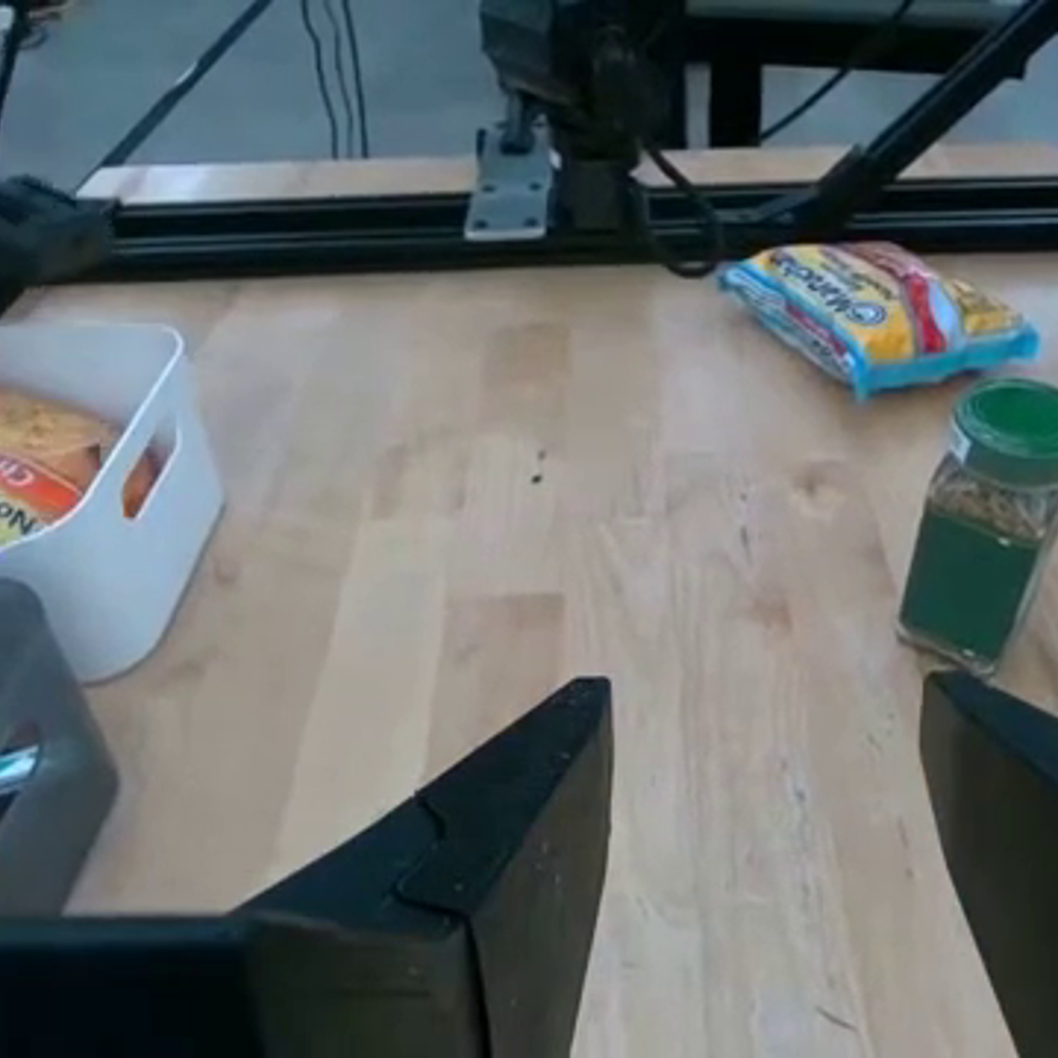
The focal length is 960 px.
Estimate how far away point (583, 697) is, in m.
0.099
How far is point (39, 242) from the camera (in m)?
0.331
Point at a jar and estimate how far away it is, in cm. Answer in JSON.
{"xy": [988, 524], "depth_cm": 31.9}
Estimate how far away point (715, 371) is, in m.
0.517
